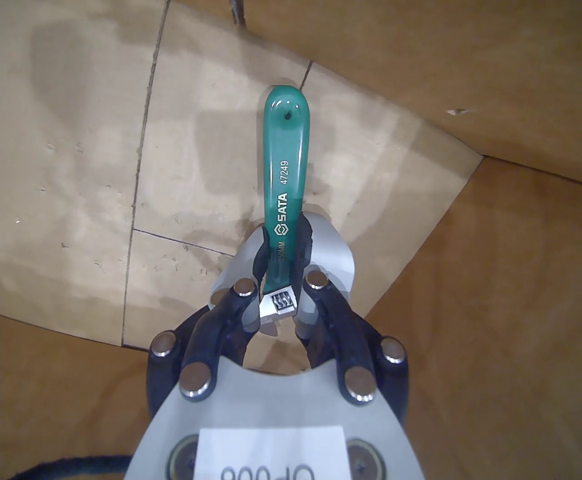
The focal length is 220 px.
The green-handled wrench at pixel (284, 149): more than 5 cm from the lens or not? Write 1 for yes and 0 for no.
1
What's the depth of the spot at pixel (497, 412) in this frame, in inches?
3.4
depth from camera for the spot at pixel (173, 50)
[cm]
8.3
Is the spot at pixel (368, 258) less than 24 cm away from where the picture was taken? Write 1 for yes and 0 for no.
1
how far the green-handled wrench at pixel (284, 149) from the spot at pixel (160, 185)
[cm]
6.7
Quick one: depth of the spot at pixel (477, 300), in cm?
10.8
